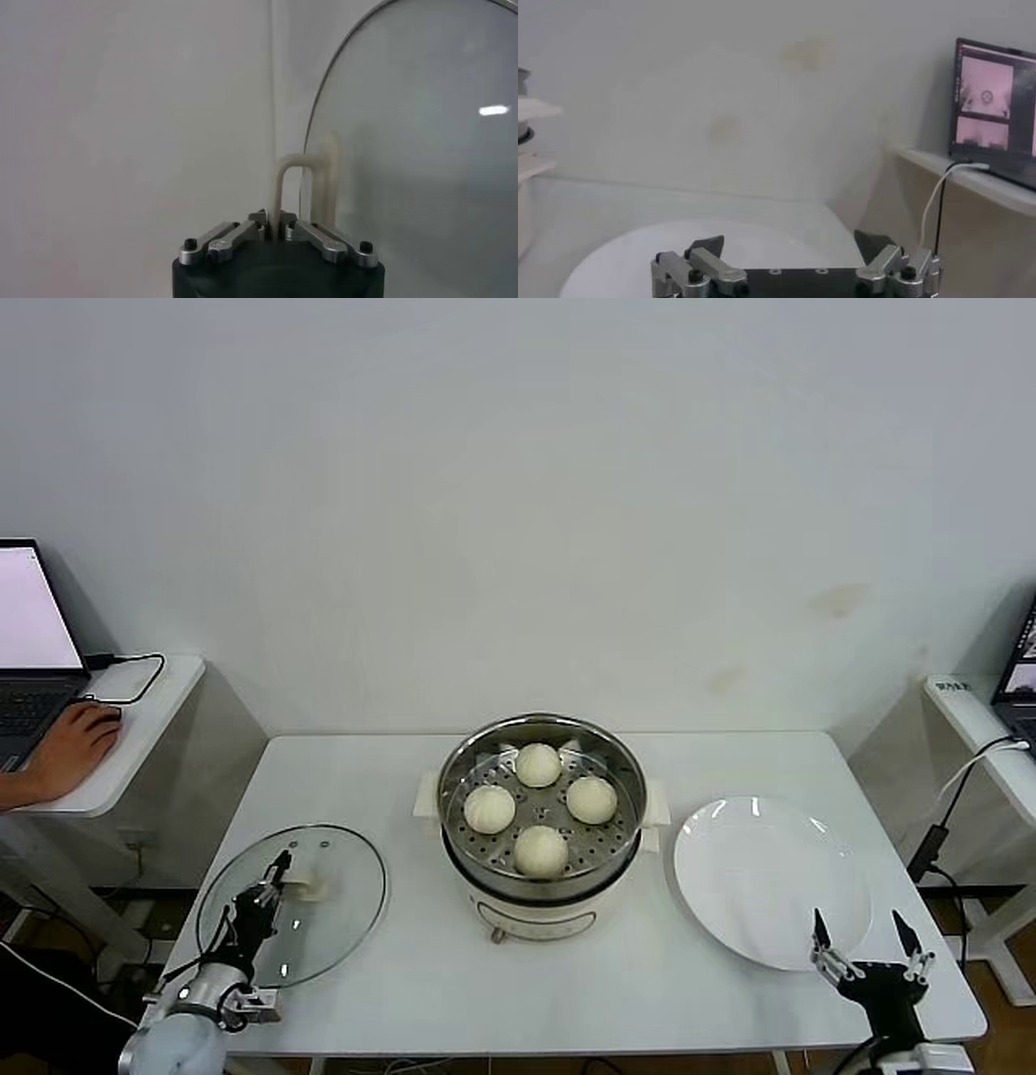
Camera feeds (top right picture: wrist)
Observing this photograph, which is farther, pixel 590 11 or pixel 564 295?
pixel 590 11

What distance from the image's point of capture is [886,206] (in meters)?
0.785

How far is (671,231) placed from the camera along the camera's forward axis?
46.5 cm

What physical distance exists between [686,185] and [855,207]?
393 mm

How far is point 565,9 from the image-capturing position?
590 mm

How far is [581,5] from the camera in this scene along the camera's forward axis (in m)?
0.590

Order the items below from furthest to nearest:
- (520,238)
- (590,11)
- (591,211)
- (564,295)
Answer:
(590,11) → (591,211) → (520,238) → (564,295)

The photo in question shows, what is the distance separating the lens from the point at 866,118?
28.60 inches

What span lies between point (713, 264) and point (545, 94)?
0.624m

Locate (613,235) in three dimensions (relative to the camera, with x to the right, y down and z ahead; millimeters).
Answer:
(-239, 127, 467)

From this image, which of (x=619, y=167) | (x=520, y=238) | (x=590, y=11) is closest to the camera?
(x=520, y=238)

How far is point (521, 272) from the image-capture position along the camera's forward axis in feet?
1.183

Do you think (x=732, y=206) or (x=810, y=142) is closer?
(x=732, y=206)

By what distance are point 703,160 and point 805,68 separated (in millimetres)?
286

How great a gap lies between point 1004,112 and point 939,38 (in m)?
0.213

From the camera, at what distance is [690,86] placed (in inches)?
25.51

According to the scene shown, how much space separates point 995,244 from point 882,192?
1.061ft

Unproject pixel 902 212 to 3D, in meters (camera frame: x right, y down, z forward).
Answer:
(0.309, 0.156, 0.793)

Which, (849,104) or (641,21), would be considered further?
(849,104)

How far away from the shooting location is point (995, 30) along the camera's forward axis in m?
0.733

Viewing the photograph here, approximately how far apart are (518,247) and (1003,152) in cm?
85.4

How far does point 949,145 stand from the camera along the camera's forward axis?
671mm

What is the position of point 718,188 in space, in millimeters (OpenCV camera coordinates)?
(-127, 86, 701)
